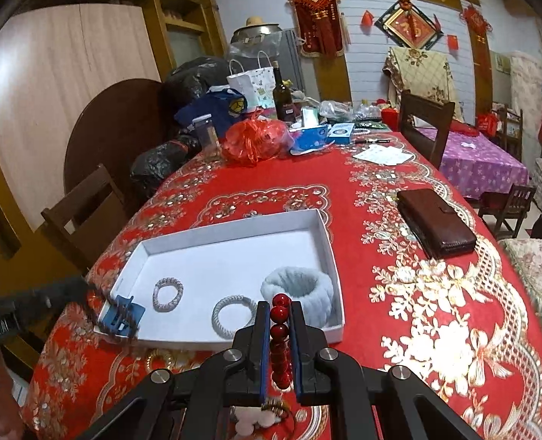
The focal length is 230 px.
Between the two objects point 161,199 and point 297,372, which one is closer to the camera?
point 297,372

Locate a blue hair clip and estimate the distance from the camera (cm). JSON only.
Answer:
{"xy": [116, 318], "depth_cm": 27.0}

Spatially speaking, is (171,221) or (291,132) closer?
(171,221)

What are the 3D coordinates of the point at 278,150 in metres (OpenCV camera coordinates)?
(0.024, -0.222, 0.729)

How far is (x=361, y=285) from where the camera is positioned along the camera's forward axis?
10.37 inches

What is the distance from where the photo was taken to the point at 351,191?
45.6 centimetres

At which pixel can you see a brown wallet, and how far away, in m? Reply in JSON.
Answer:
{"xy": [437, 223], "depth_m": 0.296}

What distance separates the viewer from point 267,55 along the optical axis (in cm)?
157.0

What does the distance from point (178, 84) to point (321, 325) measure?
1454mm

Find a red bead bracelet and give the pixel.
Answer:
(280, 328)

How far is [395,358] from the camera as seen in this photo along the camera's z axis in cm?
17.6

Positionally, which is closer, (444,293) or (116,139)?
(444,293)

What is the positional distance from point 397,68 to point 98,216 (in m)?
2.88

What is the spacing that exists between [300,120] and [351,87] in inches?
76.30

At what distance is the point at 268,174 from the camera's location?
61.2cm

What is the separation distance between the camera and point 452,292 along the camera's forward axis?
0.704 feet

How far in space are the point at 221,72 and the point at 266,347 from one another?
59.97 inches

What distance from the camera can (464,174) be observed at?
4.211 ft

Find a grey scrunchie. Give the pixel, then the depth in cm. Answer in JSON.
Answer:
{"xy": [297, 282], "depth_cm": 24.1}

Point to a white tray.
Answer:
[324,223]

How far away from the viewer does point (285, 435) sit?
0.458 feet

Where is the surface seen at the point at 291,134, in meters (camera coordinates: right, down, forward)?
(0.060, -0.251, 0.656)
